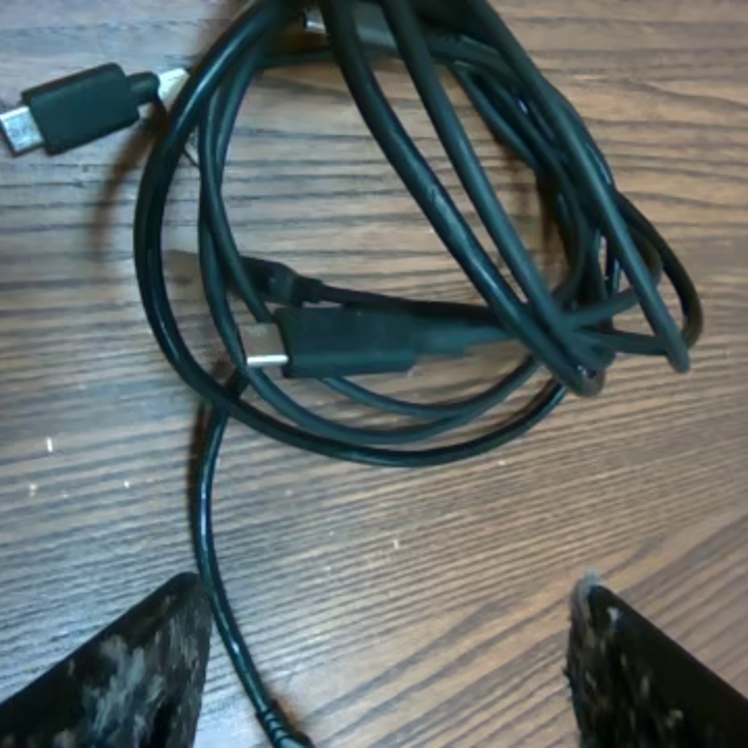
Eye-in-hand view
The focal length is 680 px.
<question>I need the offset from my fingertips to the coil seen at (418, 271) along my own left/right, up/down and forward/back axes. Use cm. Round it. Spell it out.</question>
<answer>Right by one centimetre, then up by one centimetre, then forward by twelve centimetres</answer>
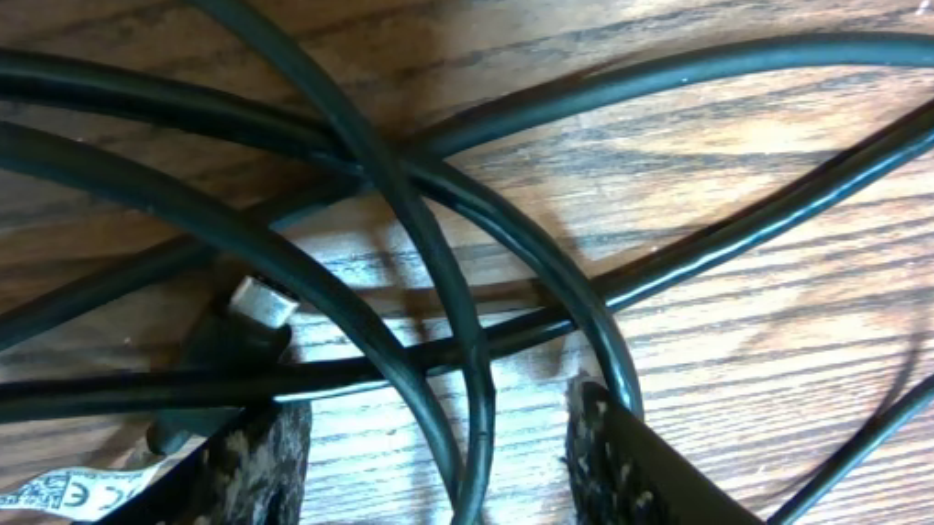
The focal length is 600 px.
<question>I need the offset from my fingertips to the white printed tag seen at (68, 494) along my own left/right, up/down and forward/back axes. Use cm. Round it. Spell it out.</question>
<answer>Left by six centimetres, then down by one centimetre, then back by one centimetre</answer>
